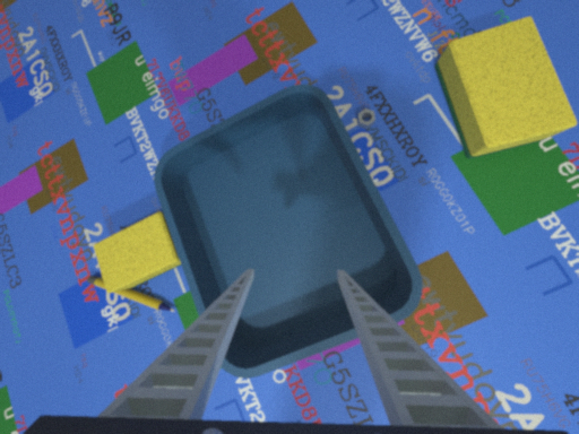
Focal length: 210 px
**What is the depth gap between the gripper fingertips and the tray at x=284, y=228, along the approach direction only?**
9.7 cm

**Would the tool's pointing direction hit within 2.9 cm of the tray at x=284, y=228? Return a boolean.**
True

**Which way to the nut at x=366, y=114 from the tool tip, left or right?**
Right

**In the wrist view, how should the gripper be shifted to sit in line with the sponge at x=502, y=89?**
Right by 17.9 cm and up by 13.1 cm

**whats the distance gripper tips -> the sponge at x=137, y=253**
17.9 cm

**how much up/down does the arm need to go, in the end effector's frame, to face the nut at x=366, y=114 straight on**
Up by 12.0 cm

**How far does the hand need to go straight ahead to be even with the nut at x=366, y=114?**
12.4 cm

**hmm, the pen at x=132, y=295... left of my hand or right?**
Left

